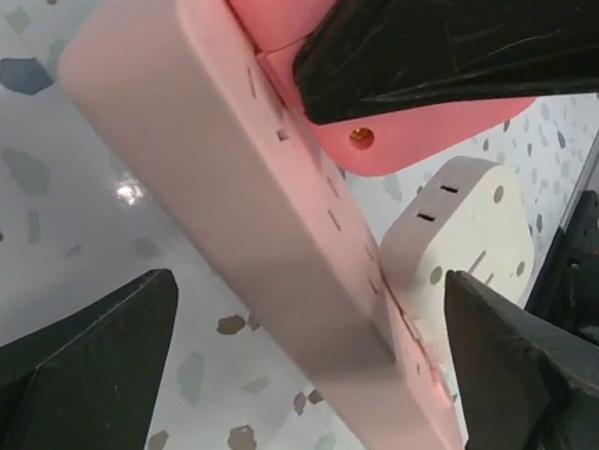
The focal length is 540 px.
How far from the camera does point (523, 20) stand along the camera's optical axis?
0.096 metres

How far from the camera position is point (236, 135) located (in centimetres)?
9.8

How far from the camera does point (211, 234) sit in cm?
11.5

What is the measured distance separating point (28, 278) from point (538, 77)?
15.8cm

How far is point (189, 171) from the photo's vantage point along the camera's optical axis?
0.105 m

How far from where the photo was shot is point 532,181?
43.5 centimetres

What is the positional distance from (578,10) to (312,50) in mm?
50

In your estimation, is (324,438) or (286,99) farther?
(324,438)

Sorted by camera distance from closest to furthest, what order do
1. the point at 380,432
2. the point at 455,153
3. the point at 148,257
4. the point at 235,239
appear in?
the point at 235,239
the point at 380,432
the point at 148,257
the point at 455,153

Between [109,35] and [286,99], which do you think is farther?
[286,99]

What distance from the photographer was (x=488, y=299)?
0.116 metres

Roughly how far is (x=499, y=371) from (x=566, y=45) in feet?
0.208

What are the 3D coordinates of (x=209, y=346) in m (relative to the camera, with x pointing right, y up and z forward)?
(-0.036, -0.049, 0.224)

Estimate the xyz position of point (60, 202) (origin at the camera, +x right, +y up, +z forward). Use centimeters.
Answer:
(-7.8, 0.8, 18.2)

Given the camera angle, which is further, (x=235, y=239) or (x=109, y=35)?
(x=235, y=239)

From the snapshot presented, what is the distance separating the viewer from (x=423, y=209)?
0.161m

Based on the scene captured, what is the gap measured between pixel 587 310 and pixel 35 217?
0.421m

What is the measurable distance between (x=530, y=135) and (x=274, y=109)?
1.228 ft

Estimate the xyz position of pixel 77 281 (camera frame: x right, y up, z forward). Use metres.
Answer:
(-0.074, -0.019, 0.187)

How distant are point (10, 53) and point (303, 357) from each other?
0.128 metres

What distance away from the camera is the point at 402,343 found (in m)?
0.151

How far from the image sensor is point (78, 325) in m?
0.106

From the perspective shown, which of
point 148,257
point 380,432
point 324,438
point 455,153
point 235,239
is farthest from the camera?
point 455,153
